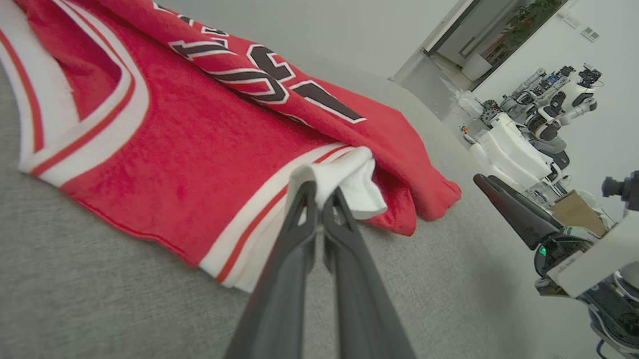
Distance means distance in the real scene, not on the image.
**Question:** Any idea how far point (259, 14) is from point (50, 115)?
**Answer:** 0.645 m

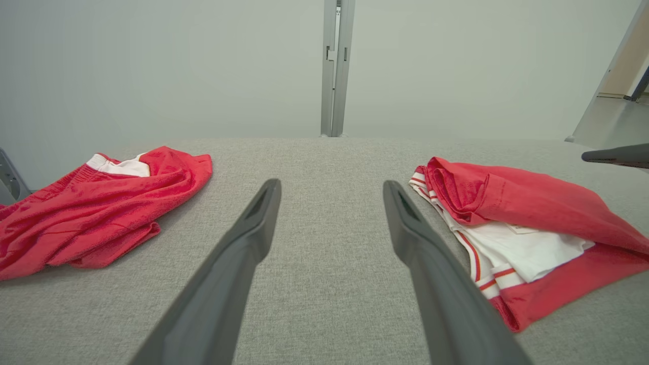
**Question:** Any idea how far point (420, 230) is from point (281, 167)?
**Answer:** 0.300 m

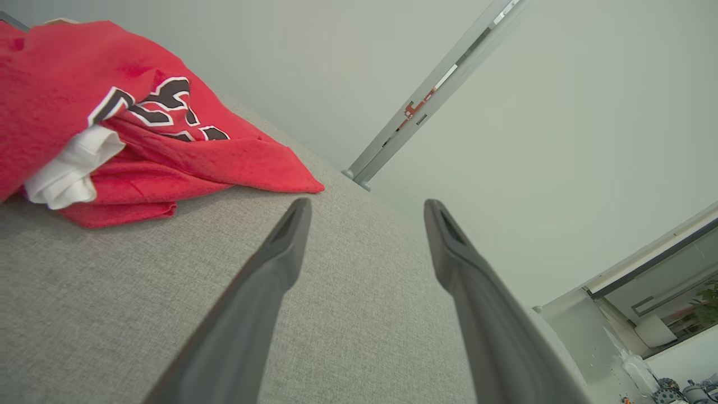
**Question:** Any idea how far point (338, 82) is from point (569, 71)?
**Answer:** 0.573 m

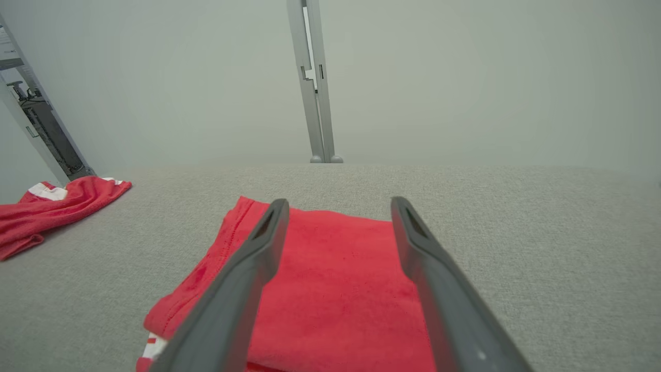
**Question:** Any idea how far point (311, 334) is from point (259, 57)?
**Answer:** 0.716 m

